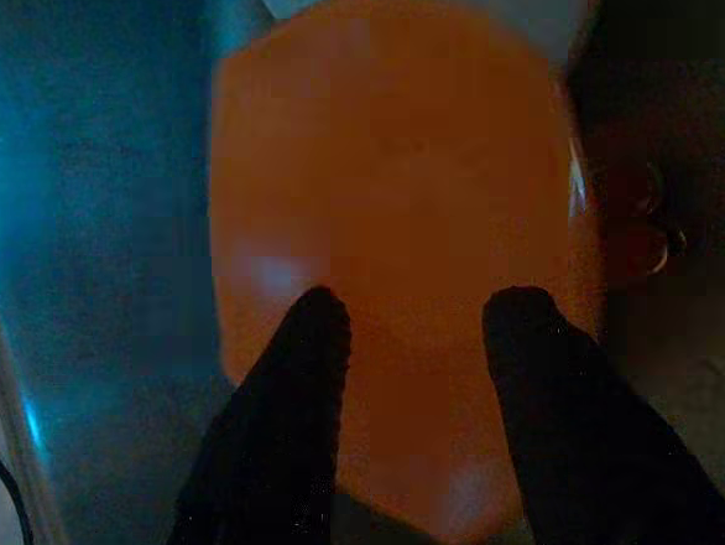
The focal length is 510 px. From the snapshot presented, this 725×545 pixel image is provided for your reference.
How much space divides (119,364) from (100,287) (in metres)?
0.047

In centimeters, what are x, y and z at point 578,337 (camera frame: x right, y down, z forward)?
(3.5, 1.0, 7.9)

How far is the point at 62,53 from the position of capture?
263mm

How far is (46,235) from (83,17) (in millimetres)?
117

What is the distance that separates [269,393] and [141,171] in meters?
0.263

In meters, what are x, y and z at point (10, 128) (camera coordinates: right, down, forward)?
(-0.180, -0.074, 0.258)

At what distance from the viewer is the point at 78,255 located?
28.2 cm

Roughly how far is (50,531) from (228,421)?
0.274 meters

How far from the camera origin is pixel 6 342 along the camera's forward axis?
0.885ft

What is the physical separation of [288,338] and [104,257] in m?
0.248

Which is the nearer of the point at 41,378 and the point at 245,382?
the point at 245,382

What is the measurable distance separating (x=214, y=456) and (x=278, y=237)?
0.572ft

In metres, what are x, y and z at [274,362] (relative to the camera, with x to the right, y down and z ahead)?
(-0.013, 0.014, 0.076)

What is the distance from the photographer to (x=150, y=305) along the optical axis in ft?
1.001

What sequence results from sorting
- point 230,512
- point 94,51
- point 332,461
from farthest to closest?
point 94,51
point 332,461
point 230,512

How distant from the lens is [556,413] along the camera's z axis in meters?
0.067

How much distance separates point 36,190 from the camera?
0.268 m

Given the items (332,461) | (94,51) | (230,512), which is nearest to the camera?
(230,512)

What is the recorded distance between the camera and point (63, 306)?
28.1 cm

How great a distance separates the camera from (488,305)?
0.099 metres

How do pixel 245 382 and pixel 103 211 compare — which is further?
pixel 103 211

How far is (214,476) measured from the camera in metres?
0.060
